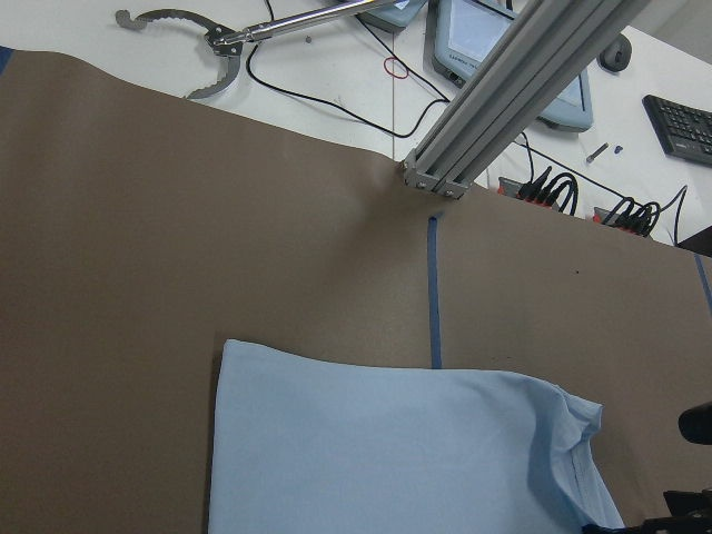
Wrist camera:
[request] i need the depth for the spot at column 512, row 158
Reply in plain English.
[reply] The distance between the lens and the spot at column 512, row 158 is 779 mm.
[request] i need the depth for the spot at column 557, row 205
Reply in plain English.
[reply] The distance between the lens and the spot at column 557, row 205 is 714 mm.
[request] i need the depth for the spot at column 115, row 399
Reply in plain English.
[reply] The distance between the lens and the spot at column 115, row 399 is 346 mm.
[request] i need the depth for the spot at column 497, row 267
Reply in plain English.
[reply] The distance between the lens and the spot at column 497, row 267 is 534 mm.
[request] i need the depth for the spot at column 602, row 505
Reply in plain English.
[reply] The distance between the lens and the spot at column 602, row 505 is 452 mm.
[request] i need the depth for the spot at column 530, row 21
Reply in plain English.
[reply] The distance between the lens and the spot at column 530, row 21 is 378 mm.
